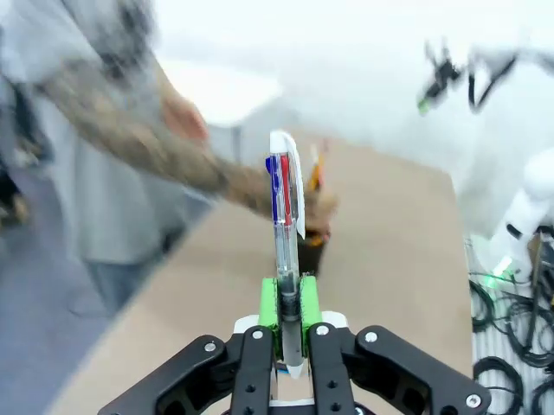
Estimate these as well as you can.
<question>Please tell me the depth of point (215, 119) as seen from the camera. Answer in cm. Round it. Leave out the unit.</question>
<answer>105</answer>
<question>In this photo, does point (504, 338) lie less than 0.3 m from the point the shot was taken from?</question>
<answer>no</answer>
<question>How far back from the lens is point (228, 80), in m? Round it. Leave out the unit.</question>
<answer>1.45</answer>
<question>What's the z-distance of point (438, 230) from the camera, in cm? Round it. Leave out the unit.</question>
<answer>71</answer>
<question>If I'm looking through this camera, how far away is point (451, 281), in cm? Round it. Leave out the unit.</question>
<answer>58</answer>
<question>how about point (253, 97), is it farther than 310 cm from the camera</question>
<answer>no</answer>
